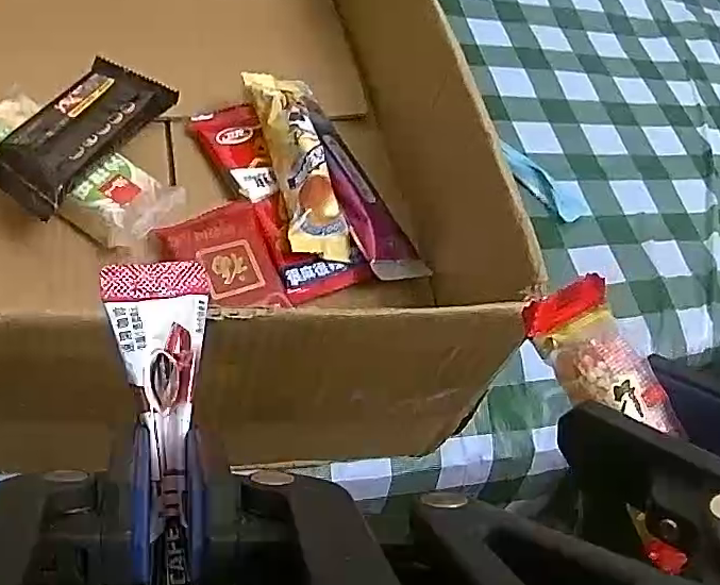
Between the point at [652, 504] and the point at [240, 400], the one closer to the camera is the point at [652, 504].
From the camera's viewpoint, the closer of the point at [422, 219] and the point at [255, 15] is the point at [422, 219].
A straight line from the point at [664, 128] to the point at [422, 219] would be 11.5 in long.
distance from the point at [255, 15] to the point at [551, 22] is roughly 10.8 in
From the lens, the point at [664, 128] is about 23.9 in away.
